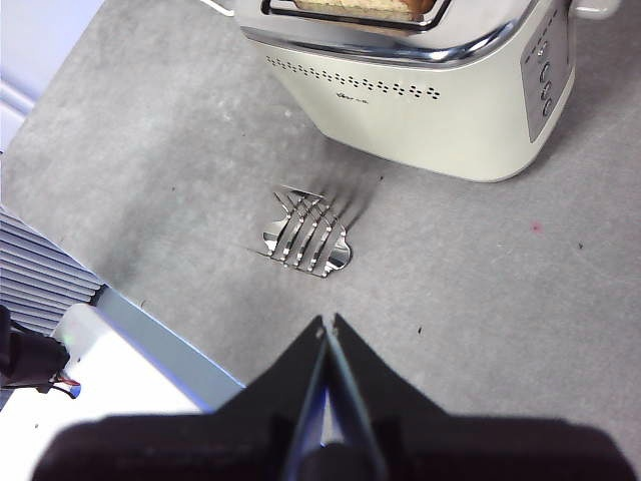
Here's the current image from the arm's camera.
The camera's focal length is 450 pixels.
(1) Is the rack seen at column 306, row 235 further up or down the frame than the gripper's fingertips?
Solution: Up
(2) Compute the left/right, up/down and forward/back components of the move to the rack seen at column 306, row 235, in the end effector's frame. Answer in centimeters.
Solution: Left: 2.4 centimeters, down: 10.2 centimeters, forward: 35.3 centimeters
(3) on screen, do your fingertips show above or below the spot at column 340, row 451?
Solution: Above
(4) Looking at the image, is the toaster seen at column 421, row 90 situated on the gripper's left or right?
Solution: Right
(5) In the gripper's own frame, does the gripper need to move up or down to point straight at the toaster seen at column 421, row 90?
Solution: Up
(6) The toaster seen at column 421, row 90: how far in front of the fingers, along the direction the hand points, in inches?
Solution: 8.7 inches
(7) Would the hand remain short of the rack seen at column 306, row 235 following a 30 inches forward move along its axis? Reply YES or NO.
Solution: NO
